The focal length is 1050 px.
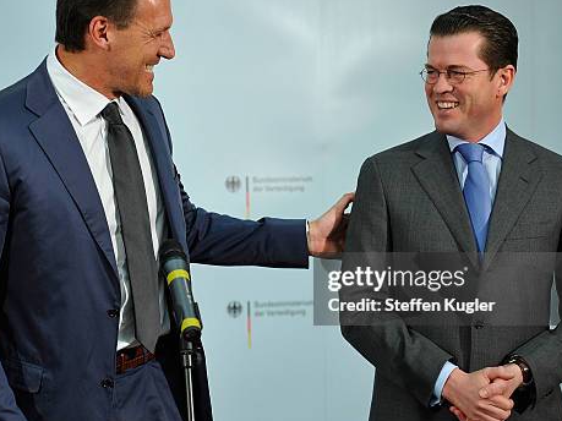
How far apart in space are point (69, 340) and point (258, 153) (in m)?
1.94

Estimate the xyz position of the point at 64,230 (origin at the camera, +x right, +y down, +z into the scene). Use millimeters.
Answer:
(-463, 43, 2232)

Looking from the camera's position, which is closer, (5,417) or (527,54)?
(5,417)

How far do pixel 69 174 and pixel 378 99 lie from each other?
2147 mm

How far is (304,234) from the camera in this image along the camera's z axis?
2946 mm

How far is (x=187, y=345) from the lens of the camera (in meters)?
2.10

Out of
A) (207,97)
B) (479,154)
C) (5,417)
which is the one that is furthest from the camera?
(207,97)

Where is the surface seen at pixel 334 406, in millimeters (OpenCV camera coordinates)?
(215, 785, 4212)

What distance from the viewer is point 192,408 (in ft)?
6.85

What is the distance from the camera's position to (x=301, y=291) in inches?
164

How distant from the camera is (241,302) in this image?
4.13 metres

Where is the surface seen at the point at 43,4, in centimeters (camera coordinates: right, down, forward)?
(-88, -77, 387)

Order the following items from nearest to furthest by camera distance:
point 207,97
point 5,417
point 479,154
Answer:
point 5,417 < point 479,154 < point 207,97

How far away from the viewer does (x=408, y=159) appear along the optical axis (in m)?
2.57

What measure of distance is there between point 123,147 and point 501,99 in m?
0.93

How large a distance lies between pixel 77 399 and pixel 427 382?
2.57 ft

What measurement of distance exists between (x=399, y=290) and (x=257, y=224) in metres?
0.58

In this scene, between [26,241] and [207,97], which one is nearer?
[26,241]

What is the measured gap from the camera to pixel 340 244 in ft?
9.70

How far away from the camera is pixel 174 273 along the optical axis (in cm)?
223

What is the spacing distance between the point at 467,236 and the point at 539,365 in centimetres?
33

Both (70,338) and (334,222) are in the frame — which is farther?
(334,222)

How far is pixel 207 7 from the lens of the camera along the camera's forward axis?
402 cm
